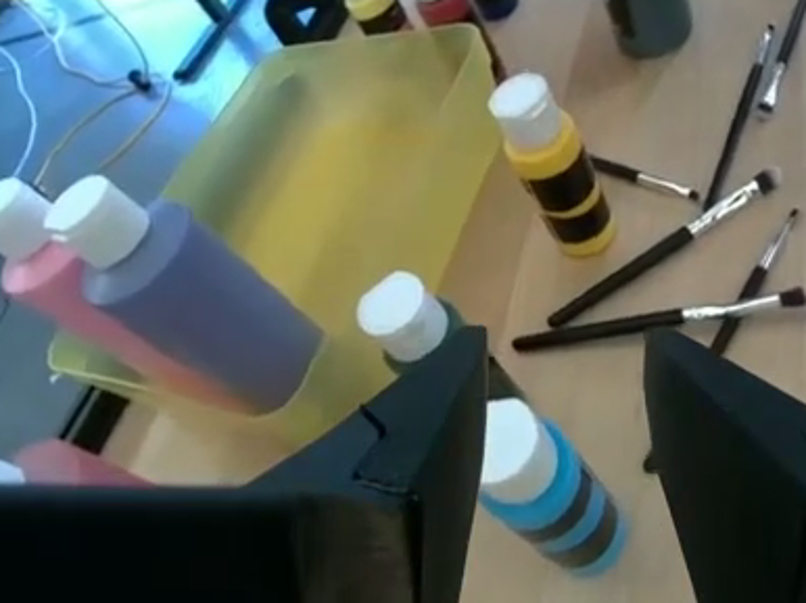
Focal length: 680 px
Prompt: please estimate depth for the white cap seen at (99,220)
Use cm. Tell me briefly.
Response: Close to 24 cm.

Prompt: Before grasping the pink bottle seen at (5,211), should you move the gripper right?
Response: Nope.

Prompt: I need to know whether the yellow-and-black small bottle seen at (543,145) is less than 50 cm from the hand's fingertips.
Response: Yep.

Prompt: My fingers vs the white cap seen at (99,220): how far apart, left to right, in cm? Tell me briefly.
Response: About 15 cm left.

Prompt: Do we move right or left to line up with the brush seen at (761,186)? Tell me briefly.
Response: The answer is right.

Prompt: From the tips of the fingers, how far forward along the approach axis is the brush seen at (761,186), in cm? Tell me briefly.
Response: Approx. 22 cm.

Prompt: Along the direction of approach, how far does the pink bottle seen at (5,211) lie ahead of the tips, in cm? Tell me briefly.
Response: I'd say 15 cm.

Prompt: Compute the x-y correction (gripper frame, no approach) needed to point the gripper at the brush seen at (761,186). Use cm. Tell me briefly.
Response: Move the gripper 12 cm right and 3 cm down.

